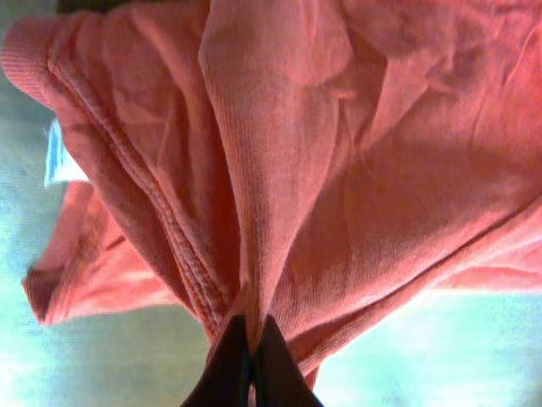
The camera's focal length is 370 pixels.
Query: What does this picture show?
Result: It shows a dark gripper at a bunched-up fold of coral-red fabric lying on a pale surface.
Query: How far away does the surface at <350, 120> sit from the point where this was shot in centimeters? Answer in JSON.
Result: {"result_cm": 19.0}
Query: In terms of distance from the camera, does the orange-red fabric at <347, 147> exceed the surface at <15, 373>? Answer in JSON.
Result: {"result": false}
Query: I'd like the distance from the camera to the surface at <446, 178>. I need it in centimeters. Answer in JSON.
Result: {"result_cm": 21.7}
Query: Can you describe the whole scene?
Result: A crumpled piece of coral-red fabric with visible seams lies on a pale grey-green surface, and a small white piece, possibly a tag, pokes out at the left. The dark tips of a gripper at the bottom are closed at a gathered fold of the cloth. Bright glare shows on the surface in the lower corners.
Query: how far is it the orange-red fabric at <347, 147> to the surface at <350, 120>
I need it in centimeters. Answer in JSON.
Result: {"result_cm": 1.4}
